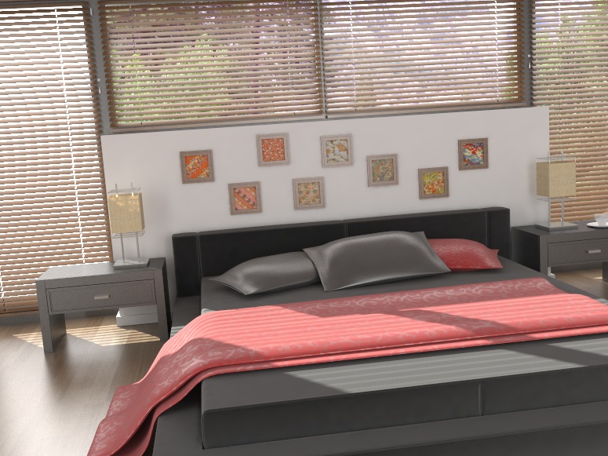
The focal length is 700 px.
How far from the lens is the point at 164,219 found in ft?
14.3

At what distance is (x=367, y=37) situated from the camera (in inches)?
186

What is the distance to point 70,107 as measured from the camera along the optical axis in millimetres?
4439

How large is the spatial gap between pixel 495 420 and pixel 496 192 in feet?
8.58

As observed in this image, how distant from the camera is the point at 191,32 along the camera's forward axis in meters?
4.50

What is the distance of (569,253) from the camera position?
4317mm

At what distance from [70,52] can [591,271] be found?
3.92 metres

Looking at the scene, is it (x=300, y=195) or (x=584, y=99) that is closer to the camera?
(x=300, y=195)

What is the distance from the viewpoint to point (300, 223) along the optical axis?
4.37 m

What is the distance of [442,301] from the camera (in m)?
3.21

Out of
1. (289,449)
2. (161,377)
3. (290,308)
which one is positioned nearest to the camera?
(289,449)

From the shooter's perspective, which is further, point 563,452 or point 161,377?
point 161,377

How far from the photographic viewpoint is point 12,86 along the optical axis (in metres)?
4.39

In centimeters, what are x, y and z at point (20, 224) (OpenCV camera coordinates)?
(-184, -2, 450)

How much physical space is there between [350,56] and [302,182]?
3.11ft

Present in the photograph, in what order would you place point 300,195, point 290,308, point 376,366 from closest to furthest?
point 376,366, point 290,308, point 300,195

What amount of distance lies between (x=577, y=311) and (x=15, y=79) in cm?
357

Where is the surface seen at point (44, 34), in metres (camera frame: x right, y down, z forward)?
(-1.64, -1.22, 4.37)

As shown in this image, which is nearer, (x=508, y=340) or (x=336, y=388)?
(x=336, y=388)

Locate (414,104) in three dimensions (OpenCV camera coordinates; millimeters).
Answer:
(759, -846, 4793)

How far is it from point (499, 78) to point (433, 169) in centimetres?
88

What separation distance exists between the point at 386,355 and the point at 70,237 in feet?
8.92

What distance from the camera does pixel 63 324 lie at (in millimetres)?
4246
